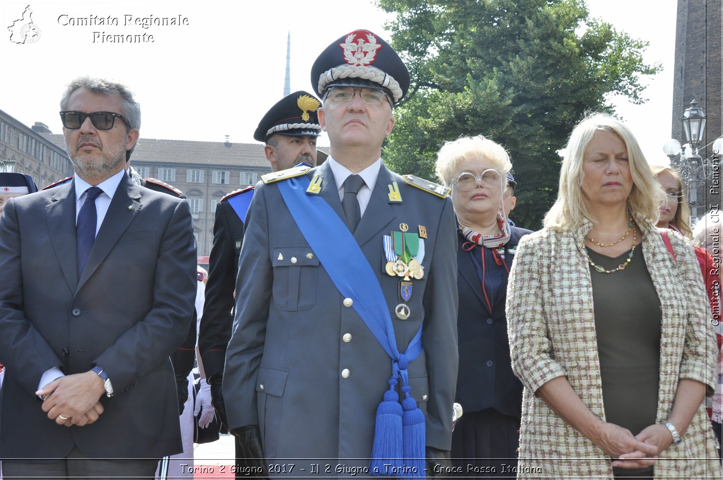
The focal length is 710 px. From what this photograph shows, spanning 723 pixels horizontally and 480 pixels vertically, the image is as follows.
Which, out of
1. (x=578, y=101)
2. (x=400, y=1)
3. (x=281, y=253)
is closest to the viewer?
(x=281, y=253)

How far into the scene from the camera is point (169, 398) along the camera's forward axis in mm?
3408

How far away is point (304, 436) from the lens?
8.82 feet

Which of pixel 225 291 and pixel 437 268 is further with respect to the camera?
pixel 225 291

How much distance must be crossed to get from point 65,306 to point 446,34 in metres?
23.7

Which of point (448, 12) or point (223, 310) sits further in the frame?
point (448, 12)

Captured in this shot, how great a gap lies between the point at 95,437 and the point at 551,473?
200cm

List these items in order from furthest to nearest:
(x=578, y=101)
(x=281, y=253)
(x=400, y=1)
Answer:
(x=400, y=1) > (x=578, y=101) > (x=281, y=253)

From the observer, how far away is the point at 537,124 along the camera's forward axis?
19.9 meters

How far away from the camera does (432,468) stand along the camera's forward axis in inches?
107

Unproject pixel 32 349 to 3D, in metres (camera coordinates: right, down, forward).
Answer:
(-1.43, 0.48, 3.10)

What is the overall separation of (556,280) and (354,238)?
1.00m

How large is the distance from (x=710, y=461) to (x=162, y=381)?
2488 millimetres

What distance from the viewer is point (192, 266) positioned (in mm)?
3494

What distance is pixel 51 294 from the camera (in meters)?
3.22

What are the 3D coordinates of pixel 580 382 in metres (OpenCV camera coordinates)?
(0.94, 0.62, 3.07)

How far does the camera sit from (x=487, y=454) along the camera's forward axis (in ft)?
12.0

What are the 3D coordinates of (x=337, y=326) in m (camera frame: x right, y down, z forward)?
(-0.09, 0.33, 2.75)

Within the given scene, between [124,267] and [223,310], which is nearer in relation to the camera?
[124,267]

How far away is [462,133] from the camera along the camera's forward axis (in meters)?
20.5

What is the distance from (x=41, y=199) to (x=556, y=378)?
2549 mm

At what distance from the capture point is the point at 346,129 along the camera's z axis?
2953mm

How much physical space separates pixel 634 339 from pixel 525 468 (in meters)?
0.75
